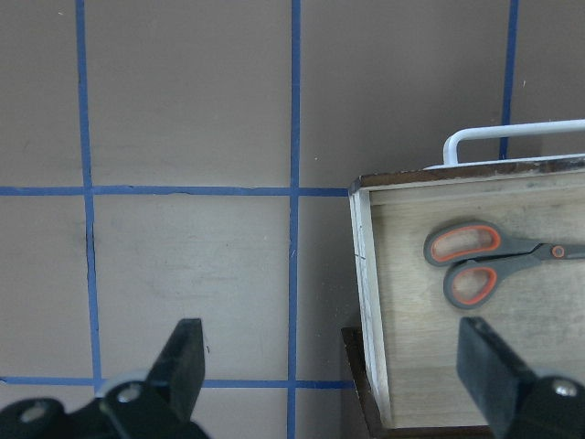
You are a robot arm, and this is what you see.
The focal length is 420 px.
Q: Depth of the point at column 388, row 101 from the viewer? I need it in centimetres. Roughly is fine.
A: 48 cm
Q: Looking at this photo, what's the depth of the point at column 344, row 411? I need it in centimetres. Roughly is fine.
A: 48 cm
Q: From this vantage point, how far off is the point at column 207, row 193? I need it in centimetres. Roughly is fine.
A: 49 cm
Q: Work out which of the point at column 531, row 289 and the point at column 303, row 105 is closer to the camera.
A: The point at column 531, row 289
